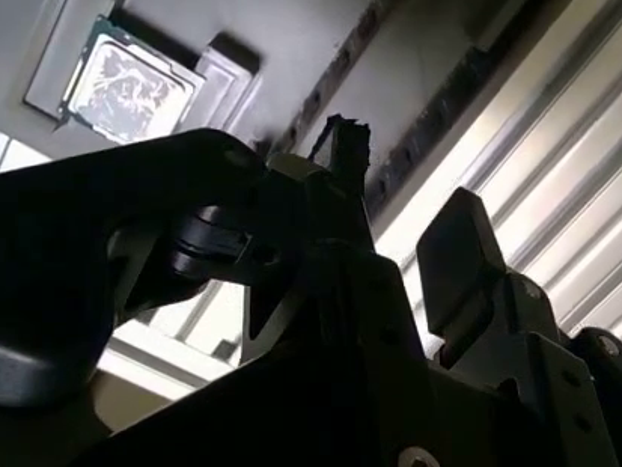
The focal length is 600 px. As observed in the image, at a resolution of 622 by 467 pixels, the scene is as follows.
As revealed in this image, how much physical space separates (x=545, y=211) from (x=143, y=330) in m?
0.181

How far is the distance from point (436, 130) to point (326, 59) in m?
0.045

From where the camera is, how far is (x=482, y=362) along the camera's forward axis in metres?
0.105

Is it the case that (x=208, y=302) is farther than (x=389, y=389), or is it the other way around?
(x=208, y=302)

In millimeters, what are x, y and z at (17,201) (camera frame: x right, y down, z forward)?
(-38, -4, 82)

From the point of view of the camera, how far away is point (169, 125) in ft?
0.675

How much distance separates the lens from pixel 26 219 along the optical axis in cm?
8.0

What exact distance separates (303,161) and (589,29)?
128 mm

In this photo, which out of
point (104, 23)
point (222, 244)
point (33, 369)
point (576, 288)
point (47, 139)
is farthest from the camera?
point (576, 288)

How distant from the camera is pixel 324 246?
0.098 metres

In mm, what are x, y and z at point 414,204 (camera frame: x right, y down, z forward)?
(41, -12, 231)

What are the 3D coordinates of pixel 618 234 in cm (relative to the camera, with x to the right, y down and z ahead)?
(12.5, 0.1, 23.1)

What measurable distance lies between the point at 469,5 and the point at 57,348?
0.166m

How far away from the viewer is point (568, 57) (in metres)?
0.197

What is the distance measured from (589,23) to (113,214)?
0.175 meters

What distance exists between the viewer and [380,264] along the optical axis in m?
0.095

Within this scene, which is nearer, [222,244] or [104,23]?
[222,244]

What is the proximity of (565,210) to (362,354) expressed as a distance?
181mm

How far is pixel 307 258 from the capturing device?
0.099m

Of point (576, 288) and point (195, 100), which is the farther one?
point (576, 288)

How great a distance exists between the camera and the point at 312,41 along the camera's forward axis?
19.7cm

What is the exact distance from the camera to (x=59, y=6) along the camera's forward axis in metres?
0.191

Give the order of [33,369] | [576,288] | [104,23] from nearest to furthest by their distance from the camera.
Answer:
[33,369] → [104,23] → [576,288]
